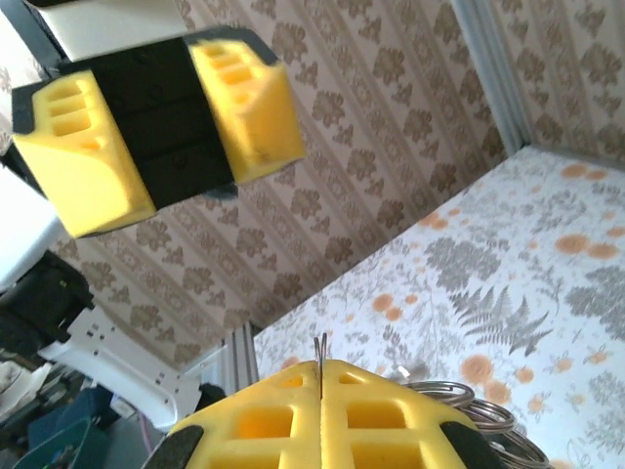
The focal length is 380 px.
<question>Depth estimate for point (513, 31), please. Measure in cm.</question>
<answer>about 68.0 cm</answer>
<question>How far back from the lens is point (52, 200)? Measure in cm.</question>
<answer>about 11.2 cm</answer>
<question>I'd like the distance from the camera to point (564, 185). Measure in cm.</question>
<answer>about 65.0 cm</answer>
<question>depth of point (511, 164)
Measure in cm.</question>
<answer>about 77.5 cm</answer>
